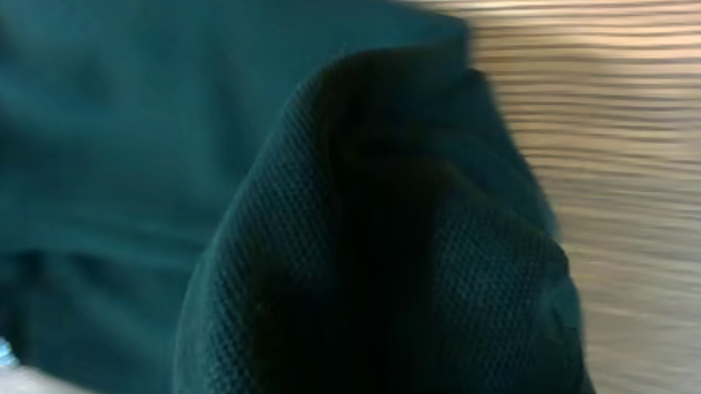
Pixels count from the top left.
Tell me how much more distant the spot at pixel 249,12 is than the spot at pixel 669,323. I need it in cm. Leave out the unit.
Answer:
3.5
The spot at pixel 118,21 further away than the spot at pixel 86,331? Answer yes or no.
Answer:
no
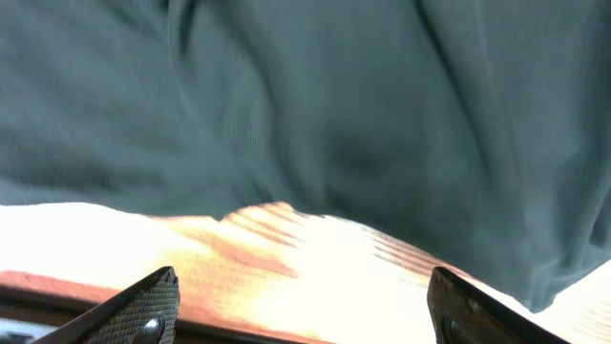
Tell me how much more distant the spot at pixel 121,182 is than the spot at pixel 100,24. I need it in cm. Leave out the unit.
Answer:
4.6
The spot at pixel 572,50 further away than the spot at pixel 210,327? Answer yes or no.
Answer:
no
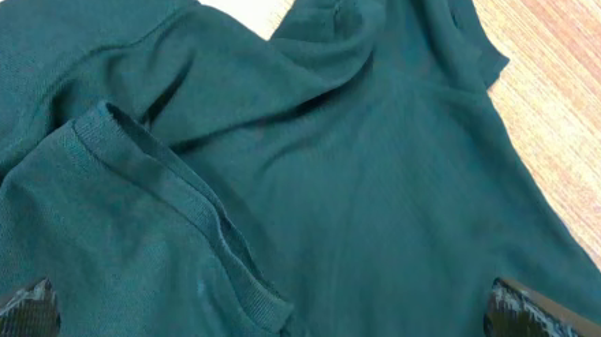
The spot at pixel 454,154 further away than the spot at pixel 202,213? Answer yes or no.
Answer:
yes
